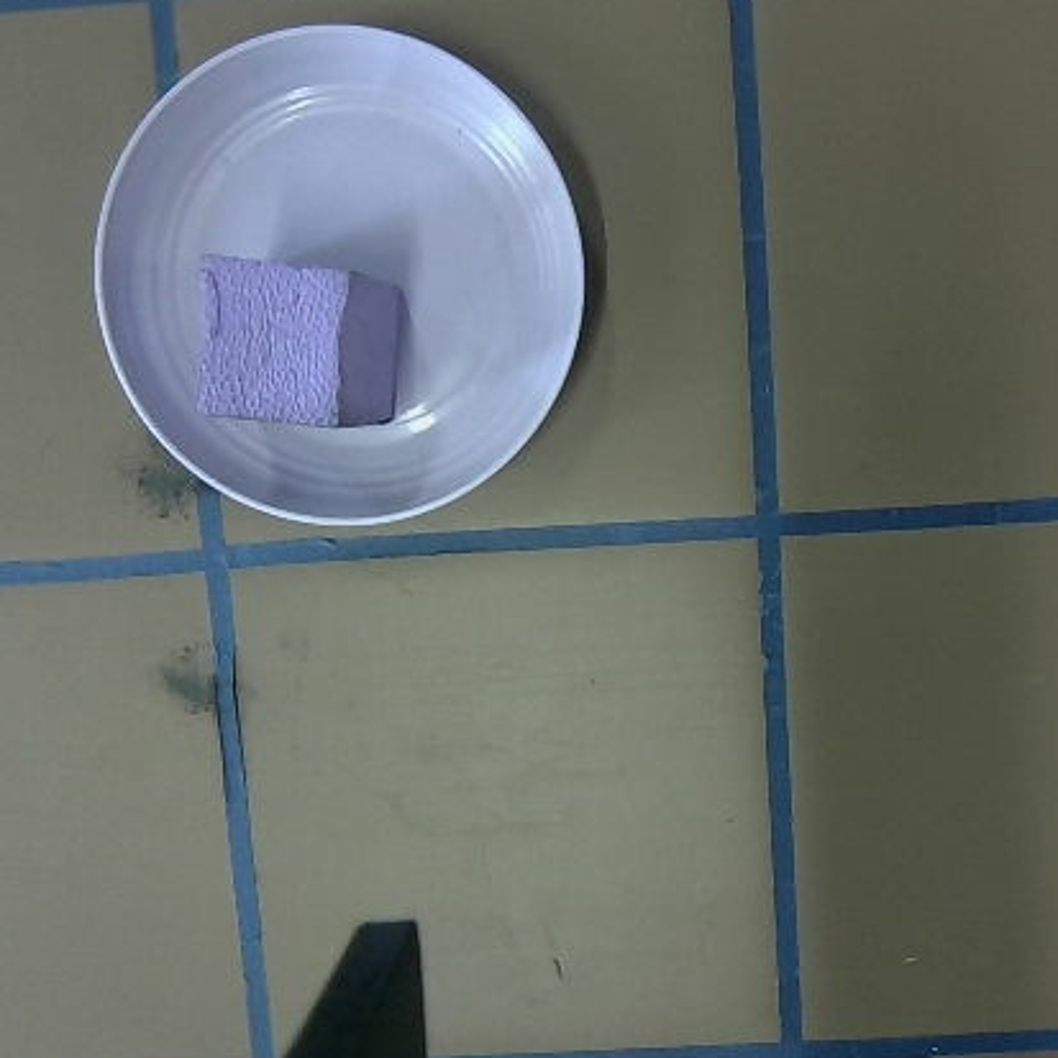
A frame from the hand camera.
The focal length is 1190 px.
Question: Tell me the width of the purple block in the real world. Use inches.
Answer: 3.1

